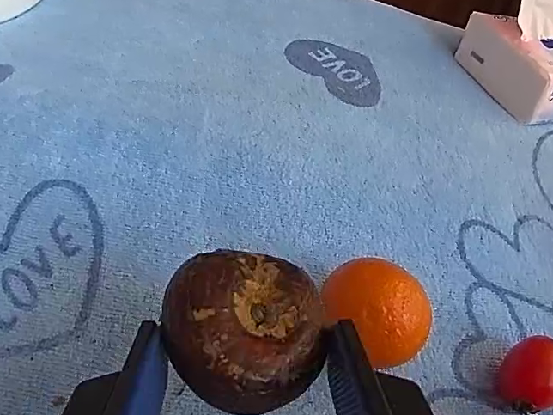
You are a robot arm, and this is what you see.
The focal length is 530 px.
Which of the dark brown fruit located at [240, 316] or the orange located at [373, 293] would a right-to-left scan of the image pass over first? Return JSON.
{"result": "the orange"}

If the arm must grab whichever item is horizontally nearer the left edge of the image, which does it take, the dark brown fruit located at [240, 316] or the orange located at [373, 293]? Return JSON.
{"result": "the dark brown fruit"}

